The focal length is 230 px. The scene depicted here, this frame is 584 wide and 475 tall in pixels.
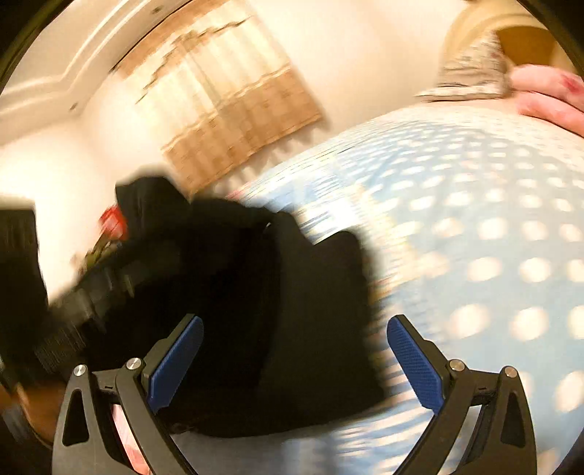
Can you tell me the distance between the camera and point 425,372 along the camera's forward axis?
0.068 meters

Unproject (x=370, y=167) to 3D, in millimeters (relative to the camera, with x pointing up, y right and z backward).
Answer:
(178, 159, -440)

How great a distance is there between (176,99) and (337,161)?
1740mm

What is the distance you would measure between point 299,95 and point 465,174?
5.364 feet

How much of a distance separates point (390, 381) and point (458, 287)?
3.61 inches

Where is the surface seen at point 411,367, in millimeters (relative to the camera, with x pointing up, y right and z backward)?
(-51, 51, -81)

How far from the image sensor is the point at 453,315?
132 millimetres

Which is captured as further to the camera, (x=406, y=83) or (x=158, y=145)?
(x=158, y=145)

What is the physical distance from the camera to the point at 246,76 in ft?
4.434

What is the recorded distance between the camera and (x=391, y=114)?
2.868 feet

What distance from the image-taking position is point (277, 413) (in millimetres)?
121

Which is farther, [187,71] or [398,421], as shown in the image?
[187,71]

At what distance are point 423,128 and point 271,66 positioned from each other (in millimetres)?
1457

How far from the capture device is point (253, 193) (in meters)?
0.811

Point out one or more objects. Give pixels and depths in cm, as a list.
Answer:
- dotted blue bedsheet (475, 238): 16.7 cm

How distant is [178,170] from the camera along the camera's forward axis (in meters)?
1.761

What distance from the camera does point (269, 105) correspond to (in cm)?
149.4

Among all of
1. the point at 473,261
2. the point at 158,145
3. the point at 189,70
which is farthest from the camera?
the point at 158,145
